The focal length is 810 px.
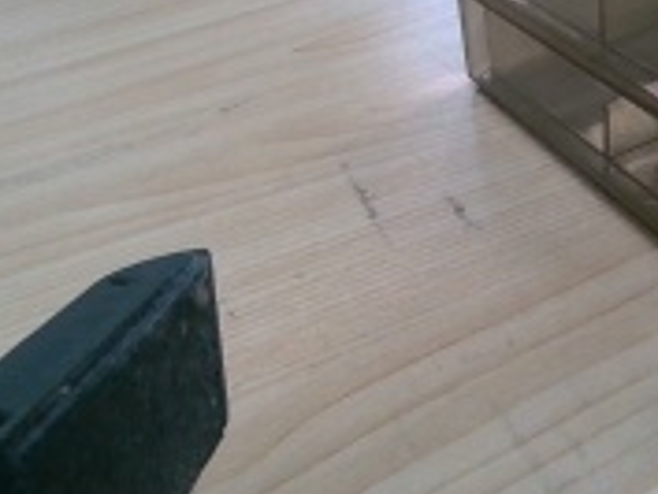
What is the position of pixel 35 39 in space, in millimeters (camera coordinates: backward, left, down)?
(-349, 114, -83)

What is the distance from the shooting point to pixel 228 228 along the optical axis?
226mm

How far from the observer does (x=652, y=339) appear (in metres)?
0.164

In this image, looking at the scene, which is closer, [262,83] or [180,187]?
[180,187]

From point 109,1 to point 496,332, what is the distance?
26.0 cm

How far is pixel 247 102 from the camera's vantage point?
27.8cm

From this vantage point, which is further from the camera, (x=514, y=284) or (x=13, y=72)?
(x=13, y=72)

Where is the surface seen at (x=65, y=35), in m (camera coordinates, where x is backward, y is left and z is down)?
(-0.348, 0.103, -0.085)

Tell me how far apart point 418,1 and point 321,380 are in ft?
0.622

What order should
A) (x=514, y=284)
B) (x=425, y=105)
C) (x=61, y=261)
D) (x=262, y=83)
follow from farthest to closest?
(x=262, y=83), (x=425, y=105), (x=61, y=261), (x=514, y=284)

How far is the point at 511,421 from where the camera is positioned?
0.518 ft

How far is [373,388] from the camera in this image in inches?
6.78

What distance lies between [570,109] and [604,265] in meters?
0.044

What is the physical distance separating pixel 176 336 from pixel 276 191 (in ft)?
0.489

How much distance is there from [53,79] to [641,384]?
24.5 cm

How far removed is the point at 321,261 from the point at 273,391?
0.041m

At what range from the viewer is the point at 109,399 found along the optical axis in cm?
7.6

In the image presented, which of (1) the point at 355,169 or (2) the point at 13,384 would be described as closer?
(2) the point at 13,384

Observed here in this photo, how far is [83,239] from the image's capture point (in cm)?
23.6

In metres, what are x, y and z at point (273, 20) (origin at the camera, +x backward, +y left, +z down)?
(-0.325, 0.020, -0.089)

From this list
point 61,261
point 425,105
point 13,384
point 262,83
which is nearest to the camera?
point 13,384

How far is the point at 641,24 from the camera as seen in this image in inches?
6.29

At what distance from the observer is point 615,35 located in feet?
0.561
